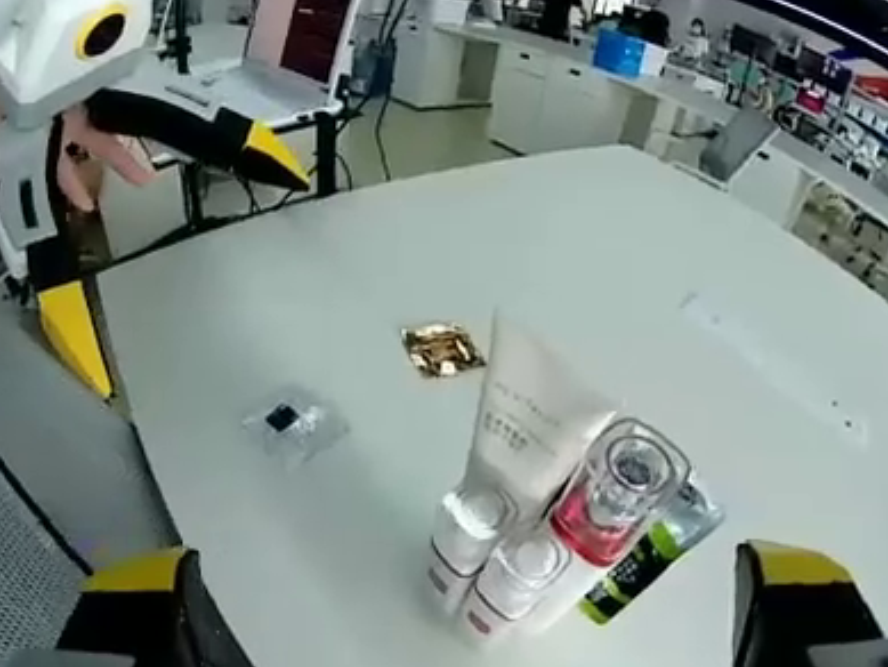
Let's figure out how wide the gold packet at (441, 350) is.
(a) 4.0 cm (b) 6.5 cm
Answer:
b
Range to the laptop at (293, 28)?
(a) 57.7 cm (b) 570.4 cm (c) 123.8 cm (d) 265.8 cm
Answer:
a
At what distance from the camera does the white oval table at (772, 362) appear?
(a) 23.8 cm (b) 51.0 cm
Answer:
b
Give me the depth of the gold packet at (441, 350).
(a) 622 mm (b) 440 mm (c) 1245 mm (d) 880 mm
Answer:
b
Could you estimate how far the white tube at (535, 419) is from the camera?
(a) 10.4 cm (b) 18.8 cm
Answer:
b
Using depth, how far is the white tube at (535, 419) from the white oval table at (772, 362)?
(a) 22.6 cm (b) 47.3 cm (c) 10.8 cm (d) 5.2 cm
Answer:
b
